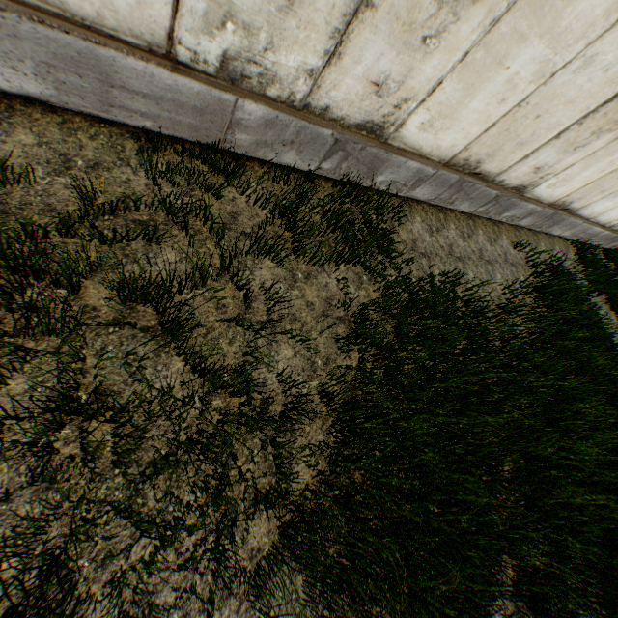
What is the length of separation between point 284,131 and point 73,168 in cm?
199

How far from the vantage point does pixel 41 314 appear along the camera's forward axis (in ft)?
6.64

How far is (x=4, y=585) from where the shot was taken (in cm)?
161

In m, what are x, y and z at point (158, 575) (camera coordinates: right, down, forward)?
(-0.99, 1.76, 2.04)

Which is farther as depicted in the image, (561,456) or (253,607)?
(561,456)

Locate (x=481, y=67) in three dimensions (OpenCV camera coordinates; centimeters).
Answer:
(173, -242, 309)

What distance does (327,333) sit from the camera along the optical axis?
3439mm

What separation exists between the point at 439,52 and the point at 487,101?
41.8 inches

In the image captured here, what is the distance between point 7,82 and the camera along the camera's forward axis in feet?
7.66

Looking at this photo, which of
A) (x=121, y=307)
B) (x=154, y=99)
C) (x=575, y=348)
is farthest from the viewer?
(x=575, y=348)

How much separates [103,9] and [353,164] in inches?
108

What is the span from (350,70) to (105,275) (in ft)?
9.21

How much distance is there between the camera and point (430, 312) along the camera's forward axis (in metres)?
4.18

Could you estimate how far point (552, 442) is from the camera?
178 inches

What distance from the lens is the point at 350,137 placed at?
11.7 ft

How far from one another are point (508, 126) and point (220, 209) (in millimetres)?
3819

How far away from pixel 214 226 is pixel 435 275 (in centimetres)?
327

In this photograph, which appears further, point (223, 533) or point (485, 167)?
point (485, 167)

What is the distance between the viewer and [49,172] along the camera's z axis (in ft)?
8.29

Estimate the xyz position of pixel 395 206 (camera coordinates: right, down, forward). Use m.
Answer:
(1.41, -1.68, 5.04)

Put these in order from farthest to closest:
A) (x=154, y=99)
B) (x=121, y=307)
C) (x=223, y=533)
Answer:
(x=154, y=99)
(x=121, y=307)
(x=223, y=533)

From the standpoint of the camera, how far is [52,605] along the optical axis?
1.74m

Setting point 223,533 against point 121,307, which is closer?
point 223,533
